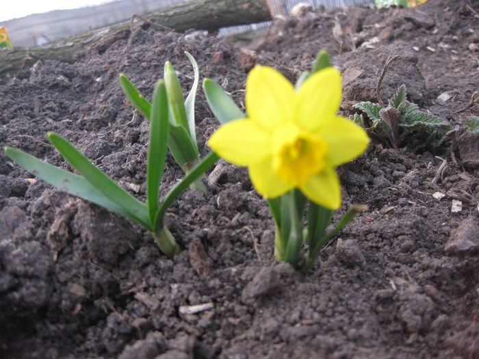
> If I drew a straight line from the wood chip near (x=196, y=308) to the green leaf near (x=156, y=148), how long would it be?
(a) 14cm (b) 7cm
b
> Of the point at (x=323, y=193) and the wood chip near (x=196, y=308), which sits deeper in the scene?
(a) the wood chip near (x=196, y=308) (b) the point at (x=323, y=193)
a
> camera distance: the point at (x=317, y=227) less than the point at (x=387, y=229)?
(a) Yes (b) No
a
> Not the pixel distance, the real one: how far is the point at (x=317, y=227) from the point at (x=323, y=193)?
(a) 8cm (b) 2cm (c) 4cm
c
